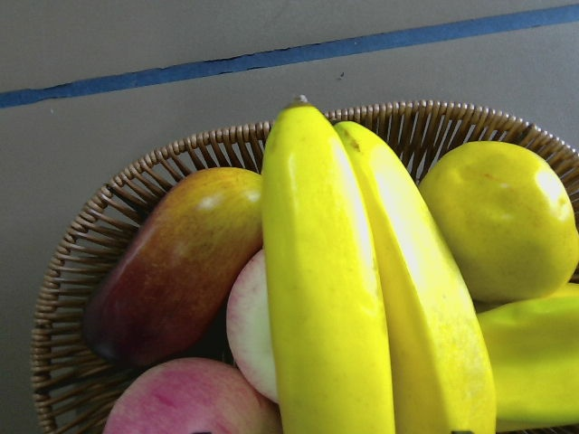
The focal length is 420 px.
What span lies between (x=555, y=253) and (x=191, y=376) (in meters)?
0.162

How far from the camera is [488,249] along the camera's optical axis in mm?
169

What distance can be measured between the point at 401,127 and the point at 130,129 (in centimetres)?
16.4

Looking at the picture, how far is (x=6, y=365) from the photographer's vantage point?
0.859ft

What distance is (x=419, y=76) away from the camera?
0.825 ft

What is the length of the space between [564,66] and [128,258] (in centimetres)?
26.5

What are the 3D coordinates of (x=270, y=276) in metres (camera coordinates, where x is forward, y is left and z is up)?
(0.148, 0.007, -0.021)

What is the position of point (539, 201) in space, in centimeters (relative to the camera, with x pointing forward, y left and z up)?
(16.5, -9.8, 0.6)

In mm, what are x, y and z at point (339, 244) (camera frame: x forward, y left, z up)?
(140, -16, -10)

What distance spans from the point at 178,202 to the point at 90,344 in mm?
84

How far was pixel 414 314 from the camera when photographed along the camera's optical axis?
14.9 cm

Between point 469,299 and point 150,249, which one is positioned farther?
point 150,249

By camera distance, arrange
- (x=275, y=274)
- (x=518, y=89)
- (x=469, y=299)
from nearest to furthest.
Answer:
(x=275, y=274) < (x=469, y=299) < (x=518, y=89)

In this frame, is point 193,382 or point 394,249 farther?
point 193,382

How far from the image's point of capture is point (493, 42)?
0.818 ft

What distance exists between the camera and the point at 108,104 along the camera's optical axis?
0.264 meters

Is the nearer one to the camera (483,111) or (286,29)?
(483,111)

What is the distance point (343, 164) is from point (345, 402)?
0.264ft

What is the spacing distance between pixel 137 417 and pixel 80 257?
9.0 cm

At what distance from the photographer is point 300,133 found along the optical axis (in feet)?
0.503

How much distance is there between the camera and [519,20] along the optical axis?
249 millimetres

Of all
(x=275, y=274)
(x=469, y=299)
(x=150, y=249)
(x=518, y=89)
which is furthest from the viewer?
(x=518, y=89)

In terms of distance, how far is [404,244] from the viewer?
154 millimetres
